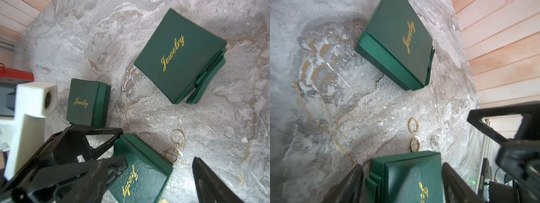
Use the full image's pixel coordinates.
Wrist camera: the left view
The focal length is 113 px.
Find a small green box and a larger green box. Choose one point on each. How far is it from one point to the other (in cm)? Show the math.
Small green box: pixel (85, 102), depth ≈ 21.7 cm
Larger green box: pixel (180, 54), depth ≈ 14.3 cm
Offset across the image ≈ 17.3 cm
Depth offset = 21.7 − 14.3 = 7.4 cm
Straight-line distance = √(offset across the image² + depth offset²) = √(17.3² + 7.4²) = 18.8 cm
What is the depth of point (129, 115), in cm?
21.4
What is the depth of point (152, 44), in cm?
16.1
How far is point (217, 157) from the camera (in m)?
0.148
